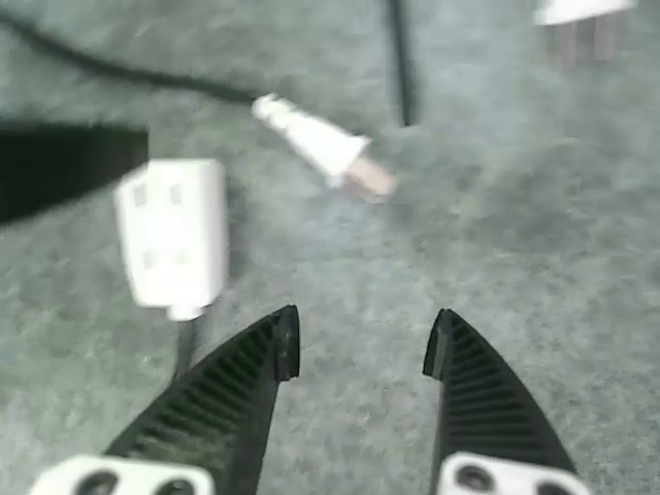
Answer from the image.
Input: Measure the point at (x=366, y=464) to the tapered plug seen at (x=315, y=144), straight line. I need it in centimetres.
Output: 13.8 centimeters
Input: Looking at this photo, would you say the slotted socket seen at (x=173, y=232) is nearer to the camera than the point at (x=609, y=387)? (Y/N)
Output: Y
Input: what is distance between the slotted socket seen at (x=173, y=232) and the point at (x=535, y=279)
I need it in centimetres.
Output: 13.4 centimeters
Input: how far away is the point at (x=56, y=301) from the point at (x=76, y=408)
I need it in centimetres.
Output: 4.9 centimeters
